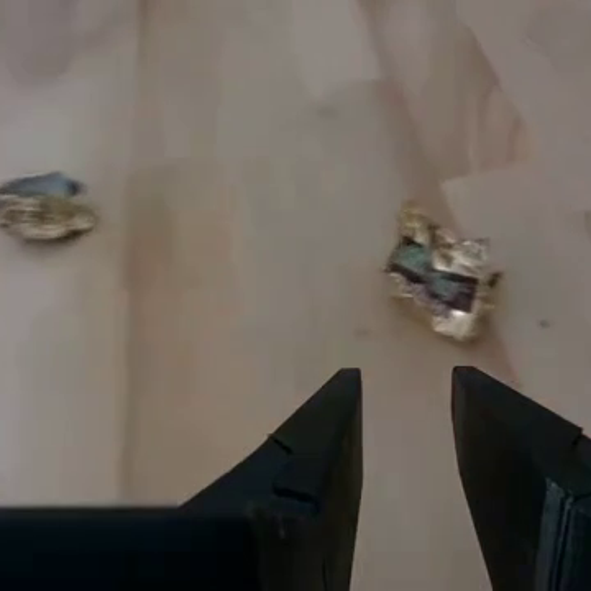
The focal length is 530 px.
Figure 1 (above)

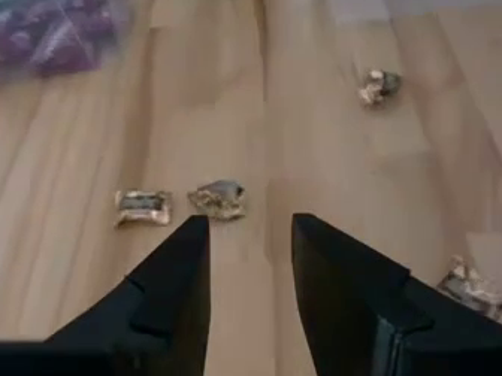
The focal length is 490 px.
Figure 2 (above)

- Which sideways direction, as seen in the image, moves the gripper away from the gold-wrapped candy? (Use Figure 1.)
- left
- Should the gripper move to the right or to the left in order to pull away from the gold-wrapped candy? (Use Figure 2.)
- right
